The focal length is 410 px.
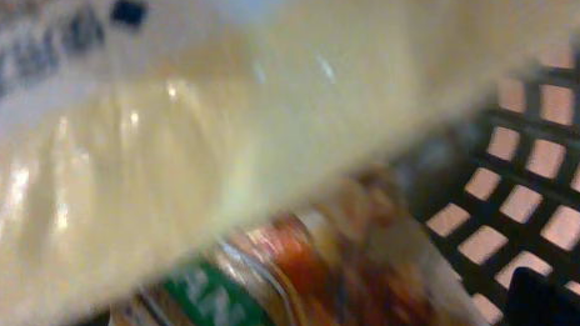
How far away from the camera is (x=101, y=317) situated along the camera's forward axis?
0.097 m

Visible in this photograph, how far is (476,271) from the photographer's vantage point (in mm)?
163

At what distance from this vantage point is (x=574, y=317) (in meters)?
0.072

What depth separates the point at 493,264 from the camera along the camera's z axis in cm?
16.1

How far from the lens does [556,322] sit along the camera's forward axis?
75 mm

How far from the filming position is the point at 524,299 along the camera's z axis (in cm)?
8.6
